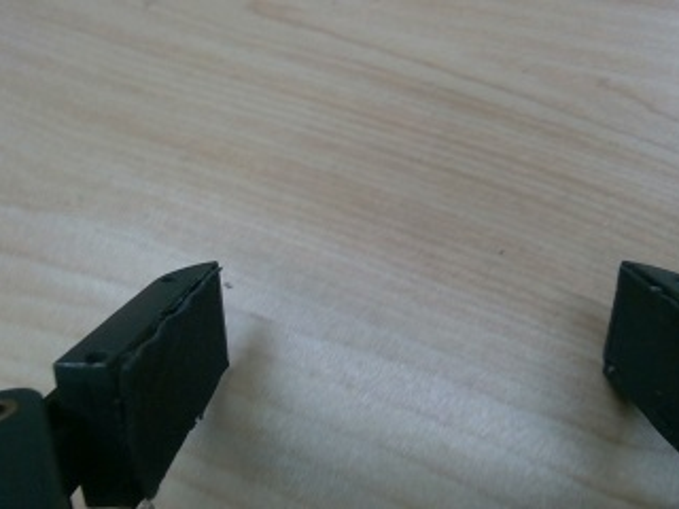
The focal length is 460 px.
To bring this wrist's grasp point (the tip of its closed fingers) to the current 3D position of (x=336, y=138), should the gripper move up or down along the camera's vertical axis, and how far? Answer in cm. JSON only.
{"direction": "up", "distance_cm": 3.9}

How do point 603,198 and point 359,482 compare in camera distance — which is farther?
point 603,198

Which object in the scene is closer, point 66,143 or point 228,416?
point 228,416

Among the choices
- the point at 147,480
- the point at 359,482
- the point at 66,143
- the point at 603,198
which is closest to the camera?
the point at 147,480

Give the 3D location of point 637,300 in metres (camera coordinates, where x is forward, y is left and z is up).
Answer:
(0.072, -0.049, -0.008)

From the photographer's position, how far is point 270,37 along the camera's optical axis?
0.150m

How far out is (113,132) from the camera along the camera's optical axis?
0.139 meters

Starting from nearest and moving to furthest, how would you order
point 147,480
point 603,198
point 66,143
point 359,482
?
point 147,480, point 359,482, point 603,198, point 66,143

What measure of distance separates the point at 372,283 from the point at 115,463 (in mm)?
63

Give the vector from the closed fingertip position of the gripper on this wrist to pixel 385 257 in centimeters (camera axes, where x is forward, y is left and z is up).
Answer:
(0.0, 0.7, 0.6)

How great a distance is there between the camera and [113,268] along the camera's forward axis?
4.68 inches

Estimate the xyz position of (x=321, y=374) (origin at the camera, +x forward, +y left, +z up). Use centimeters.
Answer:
(10.1, 0.4, -2.6)

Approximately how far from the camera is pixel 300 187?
12.3 centimetres

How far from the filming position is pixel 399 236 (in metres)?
0.113

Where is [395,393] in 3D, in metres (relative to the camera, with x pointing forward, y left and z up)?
(0.097, -0.012, -0.029)

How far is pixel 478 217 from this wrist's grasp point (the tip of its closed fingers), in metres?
0.023

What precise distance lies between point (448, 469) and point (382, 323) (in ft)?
0.108

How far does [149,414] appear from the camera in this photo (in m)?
0.065

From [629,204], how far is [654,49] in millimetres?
58

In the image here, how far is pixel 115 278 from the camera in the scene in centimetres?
11.7

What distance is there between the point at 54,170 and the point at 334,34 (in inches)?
3.62

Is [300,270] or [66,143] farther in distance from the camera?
[66,143]

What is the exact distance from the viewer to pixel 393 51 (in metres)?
0.142

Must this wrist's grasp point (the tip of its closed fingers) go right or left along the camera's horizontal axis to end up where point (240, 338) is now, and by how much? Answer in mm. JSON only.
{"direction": "left", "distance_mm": 40}

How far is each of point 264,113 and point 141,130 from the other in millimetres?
36

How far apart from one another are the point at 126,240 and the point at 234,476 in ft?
0.212

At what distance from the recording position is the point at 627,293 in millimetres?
75
